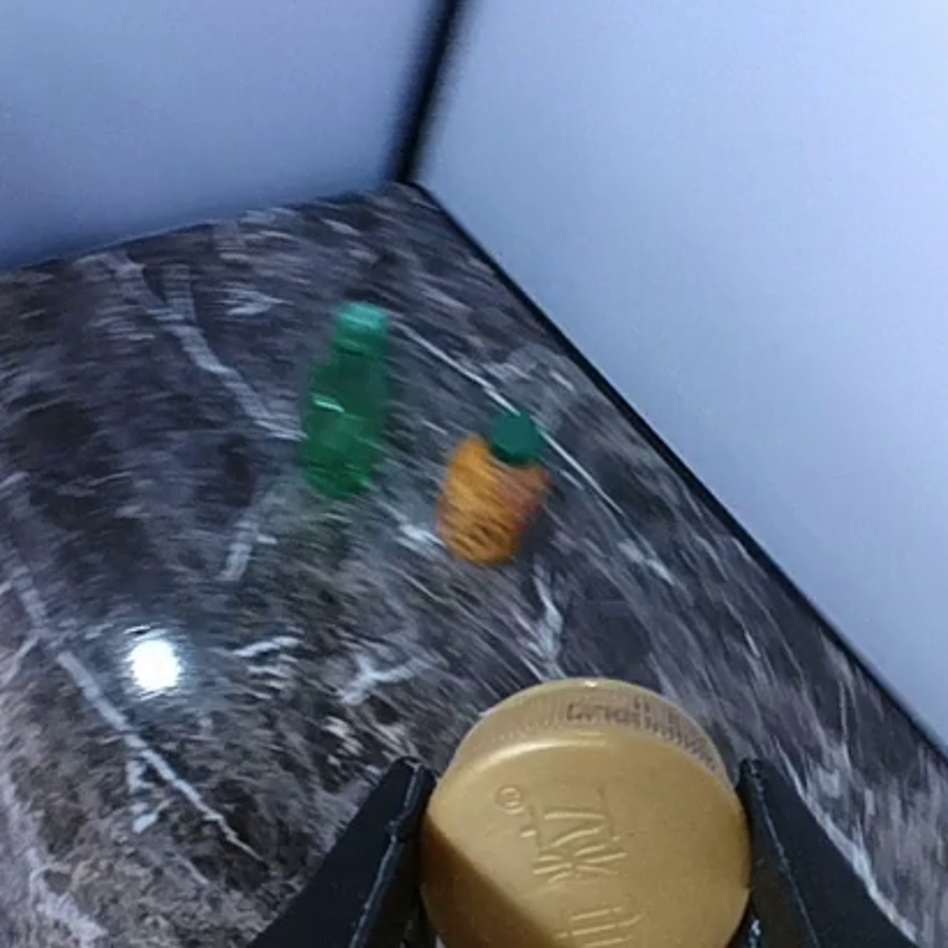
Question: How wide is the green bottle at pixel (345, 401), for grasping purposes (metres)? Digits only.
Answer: 0.056

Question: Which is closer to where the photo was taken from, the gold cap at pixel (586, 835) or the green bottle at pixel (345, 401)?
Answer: gold cap

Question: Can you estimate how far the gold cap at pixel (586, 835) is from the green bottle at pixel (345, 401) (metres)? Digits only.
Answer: 0.445

